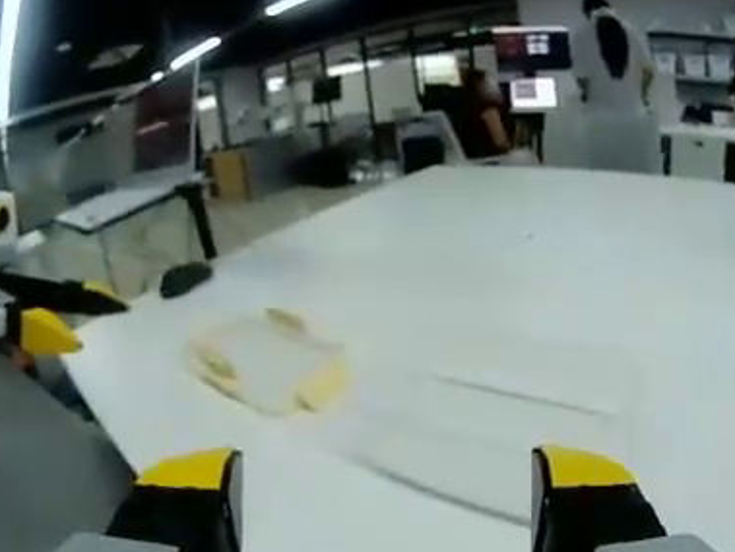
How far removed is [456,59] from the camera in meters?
4.459

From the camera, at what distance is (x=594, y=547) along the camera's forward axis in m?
0.059

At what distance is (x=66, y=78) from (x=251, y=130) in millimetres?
2732

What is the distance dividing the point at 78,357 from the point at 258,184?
15.121ft

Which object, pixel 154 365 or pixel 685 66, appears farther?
pixel 685 66

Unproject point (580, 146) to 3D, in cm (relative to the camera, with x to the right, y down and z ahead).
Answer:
(86.2, -52.2, 144.6)

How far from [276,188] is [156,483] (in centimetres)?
506.1

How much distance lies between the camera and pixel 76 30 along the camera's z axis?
2.992 meters

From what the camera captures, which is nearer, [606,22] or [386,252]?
[386,252]

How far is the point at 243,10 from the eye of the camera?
4.110 meters

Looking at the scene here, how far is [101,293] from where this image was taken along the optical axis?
31.6 centimetres

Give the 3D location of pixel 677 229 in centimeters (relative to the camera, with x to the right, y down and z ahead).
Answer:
(54.0, -7.6, 56.5)

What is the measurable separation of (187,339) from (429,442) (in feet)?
1.078

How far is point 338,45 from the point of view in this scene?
4.704 m

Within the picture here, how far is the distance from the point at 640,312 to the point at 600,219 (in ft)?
1.134

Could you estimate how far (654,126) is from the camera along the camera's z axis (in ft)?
3.842

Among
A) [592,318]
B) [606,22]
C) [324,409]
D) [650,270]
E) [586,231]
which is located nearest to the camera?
[324,409]

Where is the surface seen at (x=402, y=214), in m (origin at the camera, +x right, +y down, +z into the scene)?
(0.073, -0.130, 0.855)

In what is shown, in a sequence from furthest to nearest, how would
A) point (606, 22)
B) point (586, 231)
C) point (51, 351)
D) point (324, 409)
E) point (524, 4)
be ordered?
1. point (524, 4)
2. point (606, 22)
3. point (586, 231)
4. point (324, 409)
5. point (51, 351)

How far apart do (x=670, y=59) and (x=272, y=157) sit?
5056mm

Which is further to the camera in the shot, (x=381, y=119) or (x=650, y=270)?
(x=381, y=119)

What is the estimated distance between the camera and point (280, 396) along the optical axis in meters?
0.349

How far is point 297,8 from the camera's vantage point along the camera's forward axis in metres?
4.529
